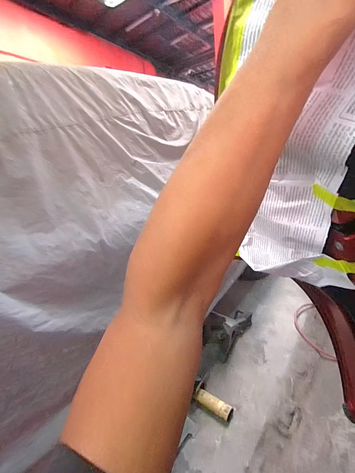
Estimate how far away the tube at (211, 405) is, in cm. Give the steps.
Endpoints: (195, 394), (232, 416)
Actual span ~ 17.3 cm
Span in the image = sqrt((232 - 195)**2 + (416 - 394)**2) = 43 px
Focal length ~ 230 px
Distance from the camera = focal length * actual span / span in the image = 230 * 17.3 / 43 = 92.5 cm
